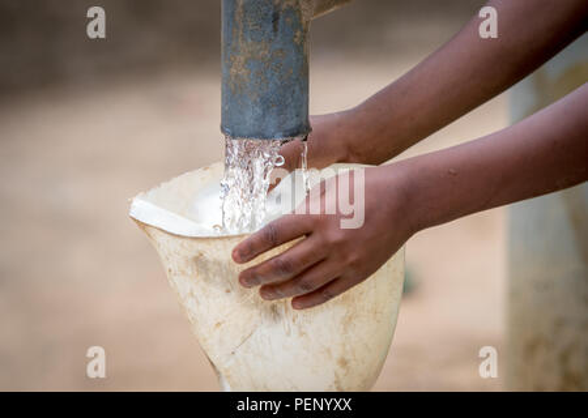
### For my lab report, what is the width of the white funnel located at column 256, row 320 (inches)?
9.4 in

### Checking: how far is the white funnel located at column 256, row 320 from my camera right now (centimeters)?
102.8 cm

